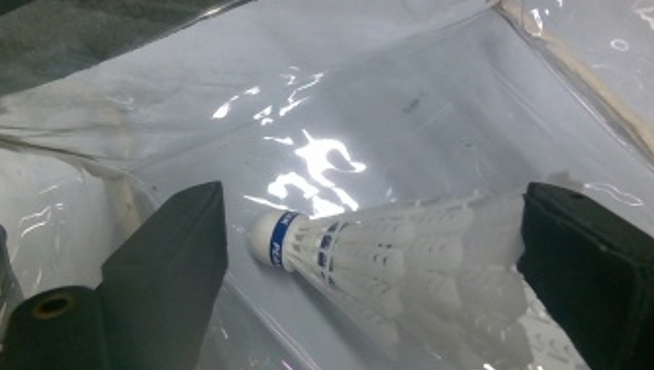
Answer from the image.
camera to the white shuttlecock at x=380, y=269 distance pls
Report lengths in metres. 0.14 metres from the camera.
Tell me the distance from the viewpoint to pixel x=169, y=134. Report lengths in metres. 0.23 metres from the camera.
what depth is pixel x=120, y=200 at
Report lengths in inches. Roughly 8 inches from the viewpoint.
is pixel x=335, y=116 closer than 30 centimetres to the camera Yes.
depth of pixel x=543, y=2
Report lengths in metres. 0.25 metres.
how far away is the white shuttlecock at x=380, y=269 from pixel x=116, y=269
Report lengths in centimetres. The distance is about 9 centimetres.
